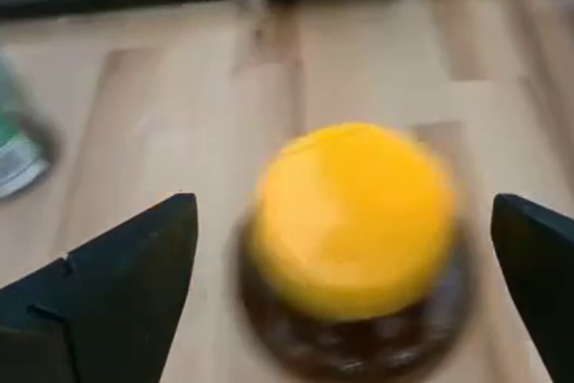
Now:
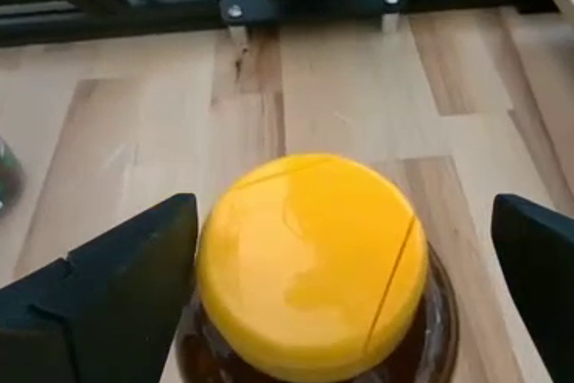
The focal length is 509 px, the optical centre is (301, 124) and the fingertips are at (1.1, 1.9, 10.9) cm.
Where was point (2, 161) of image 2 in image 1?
[41, 127]
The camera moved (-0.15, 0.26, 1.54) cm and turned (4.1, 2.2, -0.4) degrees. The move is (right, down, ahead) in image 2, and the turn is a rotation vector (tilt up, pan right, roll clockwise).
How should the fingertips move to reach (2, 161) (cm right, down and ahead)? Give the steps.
Same point in image 1: (41, 127)
Lens distortion: small
Without the rotation = (41, 127) rotated by (-4.1, -2.2, 0.4) degrees = (15, 162)
Shift in x = 15 − 2 = 13 px
Pixels from centre = 15 − 301 = -286 px
Depth = (focal length × move right − pixels from centre × move ahead) ÷ shift = (509 × (-0.15) − (-286) × 1.54) ÷ 13 = (-76.35 − (-440.44)) ÷ 13 = 364.09 ÷ 13 = 28.0 cm
Right of the camera ≈ -16.6 cm
Down from the camera ≈ 2.0 cm
From the fingertips = (right, down, depth) − fingertips = (-16.6, 2.0, 28.0) − (1.1, 1.9, 10.9) = (-17.7, 0.1, 17.1) cm
If I closed now, would that point be between the fingertips? no
